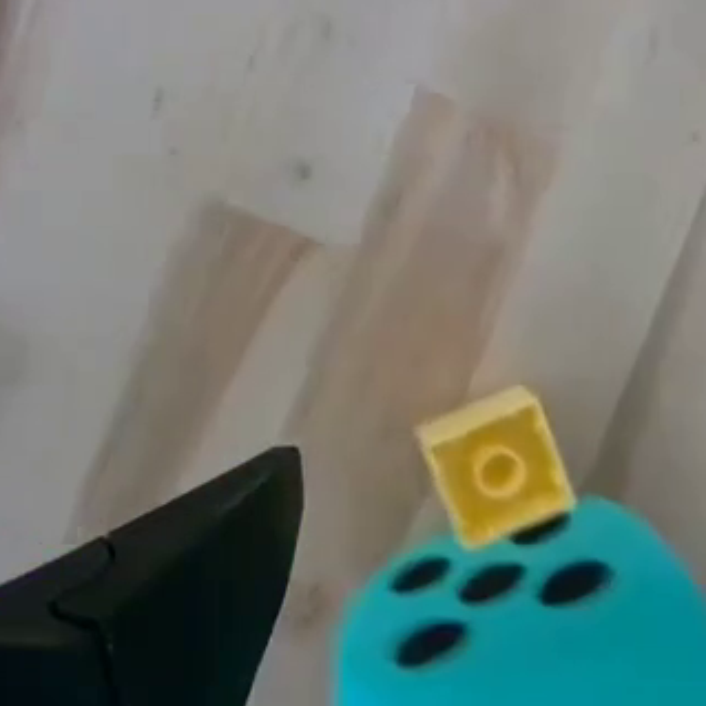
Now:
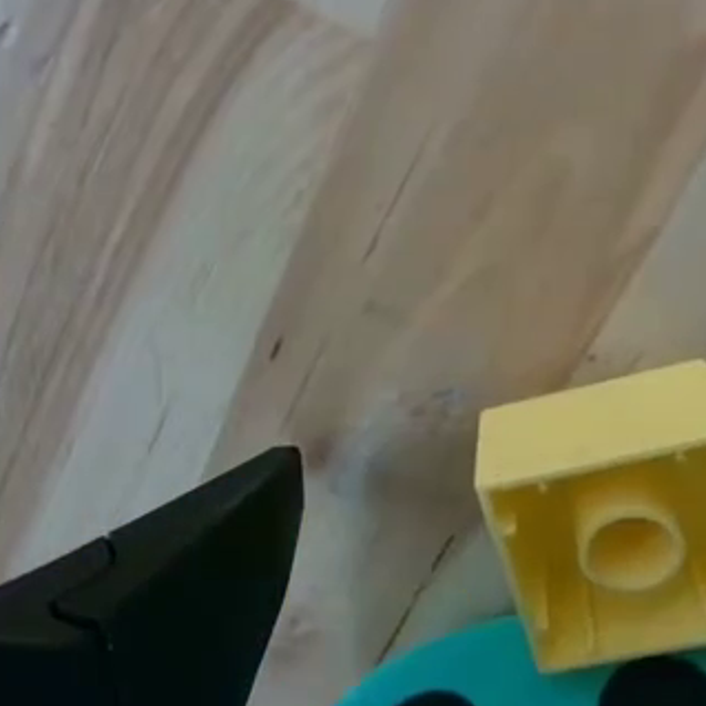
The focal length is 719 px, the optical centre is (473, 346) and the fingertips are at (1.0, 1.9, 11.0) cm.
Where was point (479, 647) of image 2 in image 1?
[438, 544]
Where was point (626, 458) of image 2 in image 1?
[491, 420]
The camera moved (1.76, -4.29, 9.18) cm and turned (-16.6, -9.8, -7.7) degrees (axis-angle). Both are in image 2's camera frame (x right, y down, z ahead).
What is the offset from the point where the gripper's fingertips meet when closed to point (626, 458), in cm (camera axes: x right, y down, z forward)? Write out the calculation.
Match in image 1: (491, 420)
Lens distortion: small
Without the rotation = (491, 420) rotated by (16.6, 9.8, 7.7) degrees = (621, 220)
Parallax in y = 220 - 458 = -238 px
Pixels from centre = 220 - 346 = -126 px
Depth = (focal length × move down - pixels from centre × move ahead) / parallax = (719 × (-4.29) - (-126) × 9.18) / (-238) = (-3084.51 - (-1156.68)) / (-238) = -1927.83 / (-238) = 8.1 cm
Right of the camera = (x - centre x) × depth / focal length = (626 - 473) × 8.1 / 719 = 1.7 cm
Down from the camera = (y - centre y) × depth / focal length = (458 - 346) × 8.1 / 719 = 1.3 cm
From the fingertips = (right, down, depth) - fingertips = (1.7, 1.3, 8.1) - (1.0, 1.9, 11.0) = (0.7, -0.6, -2.9) cm
Between the fingers? maybe
